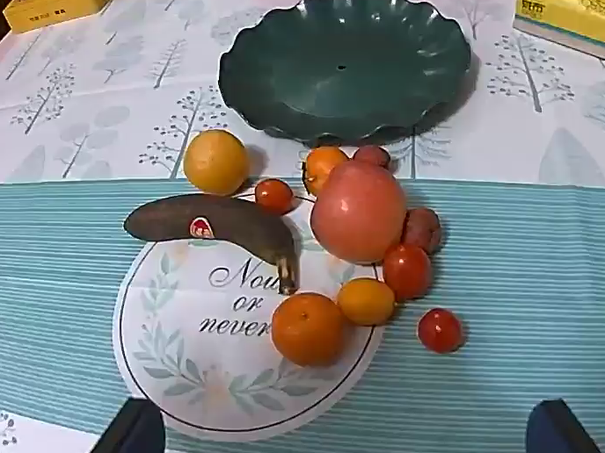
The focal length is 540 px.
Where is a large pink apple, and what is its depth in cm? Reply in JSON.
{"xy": [360, 207], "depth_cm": 34.4}
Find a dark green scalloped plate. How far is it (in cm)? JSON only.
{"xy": [350, 65], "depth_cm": 50.7}
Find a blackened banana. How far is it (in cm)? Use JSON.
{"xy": [189, 215], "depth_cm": 39.1}
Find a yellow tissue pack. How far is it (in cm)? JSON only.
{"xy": [579, 1], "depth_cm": 46.4}
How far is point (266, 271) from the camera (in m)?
0.39
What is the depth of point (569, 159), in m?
0.42
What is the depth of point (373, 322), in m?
0.34
